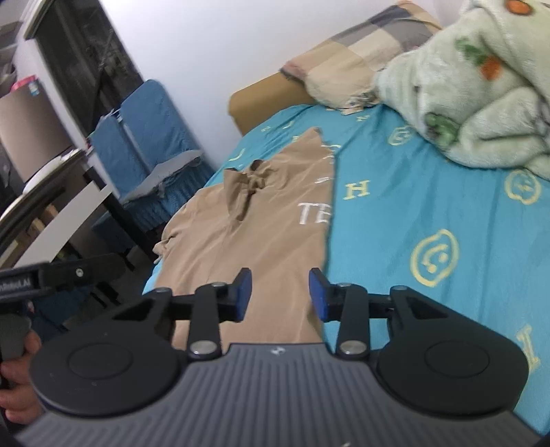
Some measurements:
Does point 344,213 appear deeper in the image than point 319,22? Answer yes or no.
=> No.
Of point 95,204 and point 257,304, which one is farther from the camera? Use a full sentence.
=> Comparing point 257,304 with point 95,204, the object at greater depth is point 95,204.
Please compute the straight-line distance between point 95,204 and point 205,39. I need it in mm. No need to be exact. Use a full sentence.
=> The estimated distance from point 205,39 to point 95,204 is 919 millimeters.
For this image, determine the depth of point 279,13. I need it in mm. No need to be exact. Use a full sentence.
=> The picture puts point 279,13 at a depth of 893 millimeters.
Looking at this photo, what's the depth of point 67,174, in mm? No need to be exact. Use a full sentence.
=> Along the camera's viewing axis, point 67,174 is 692 millimeters out.
